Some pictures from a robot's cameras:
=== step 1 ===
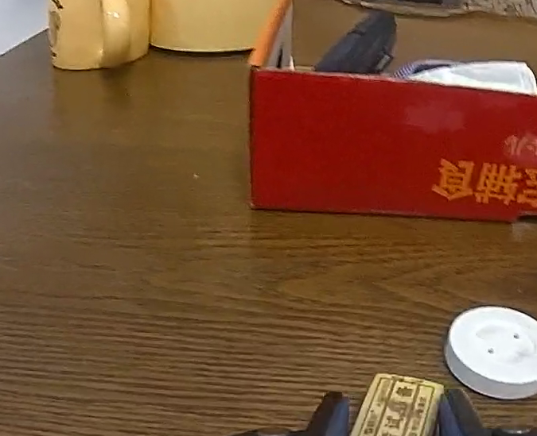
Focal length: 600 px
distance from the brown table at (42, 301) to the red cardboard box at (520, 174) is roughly 22.0 cm
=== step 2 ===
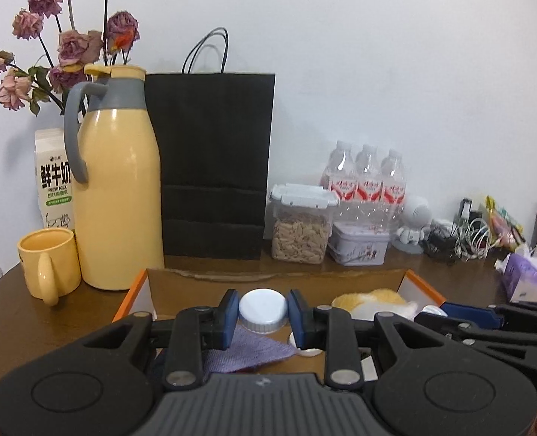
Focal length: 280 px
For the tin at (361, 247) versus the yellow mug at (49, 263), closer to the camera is the yellow mug.
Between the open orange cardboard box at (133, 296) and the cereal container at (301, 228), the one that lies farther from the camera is the cereal container.
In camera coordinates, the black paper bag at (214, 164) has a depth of 46.1 cm.
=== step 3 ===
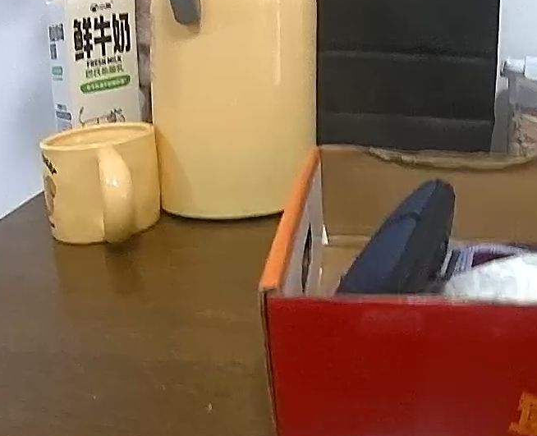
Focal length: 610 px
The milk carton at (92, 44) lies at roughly 54.9 cm from the camera.
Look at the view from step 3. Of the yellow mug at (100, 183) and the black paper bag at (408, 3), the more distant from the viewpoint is the black paper bag.
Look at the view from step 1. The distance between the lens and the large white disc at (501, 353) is 18.9 cm.
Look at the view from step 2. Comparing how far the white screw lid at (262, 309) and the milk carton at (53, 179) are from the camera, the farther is the milk carton.
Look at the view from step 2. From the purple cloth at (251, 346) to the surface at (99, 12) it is 73.3 cm.
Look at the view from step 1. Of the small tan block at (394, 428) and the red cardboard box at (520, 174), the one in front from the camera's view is the small tan block.
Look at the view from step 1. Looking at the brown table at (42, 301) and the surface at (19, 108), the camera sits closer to the brown table at (42, 301).
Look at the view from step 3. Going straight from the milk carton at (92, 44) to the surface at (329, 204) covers 29.5 cm.
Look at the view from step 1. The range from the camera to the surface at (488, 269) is 24.6 cm.
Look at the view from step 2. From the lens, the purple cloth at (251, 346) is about 25.9 cm away.
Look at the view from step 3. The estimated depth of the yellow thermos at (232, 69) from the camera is 45.8 cm.
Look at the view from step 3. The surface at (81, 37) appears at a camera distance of 54.2 cm.
